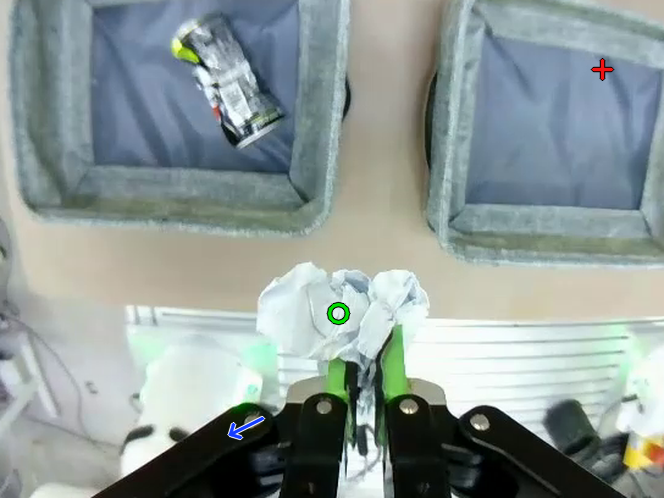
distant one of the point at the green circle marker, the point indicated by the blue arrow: point at the green circle marker
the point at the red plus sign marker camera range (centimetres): 38.7
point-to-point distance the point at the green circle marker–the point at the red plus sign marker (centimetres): 44.0
